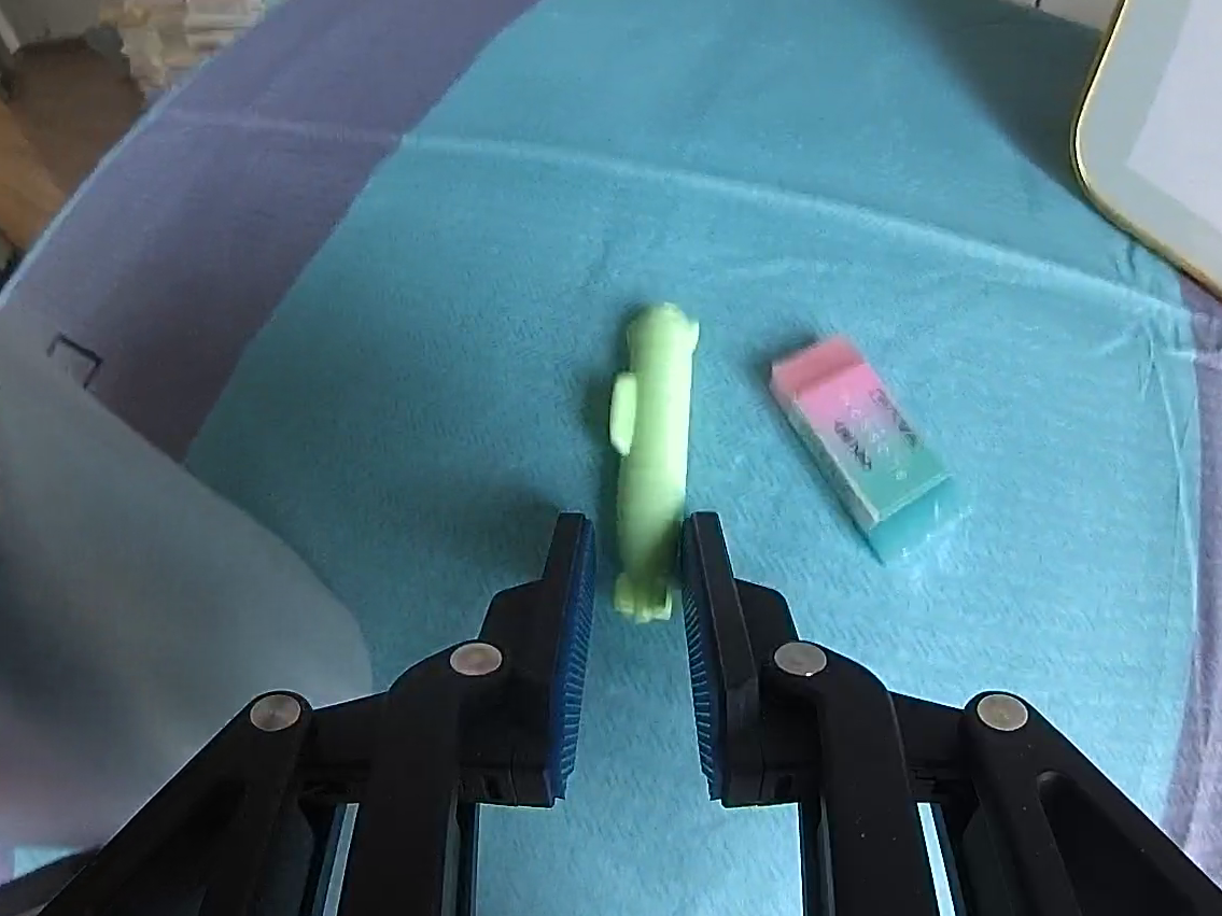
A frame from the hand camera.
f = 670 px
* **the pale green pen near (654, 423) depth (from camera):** 131 mm
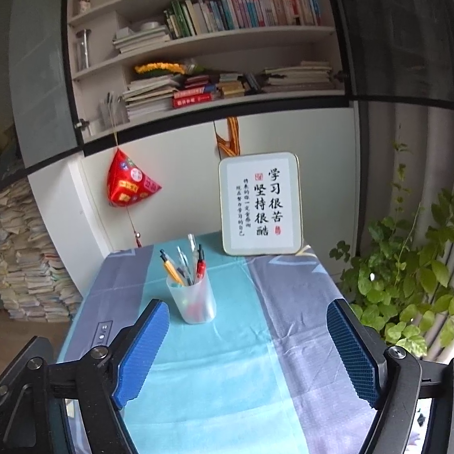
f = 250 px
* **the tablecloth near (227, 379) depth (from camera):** 321 mm
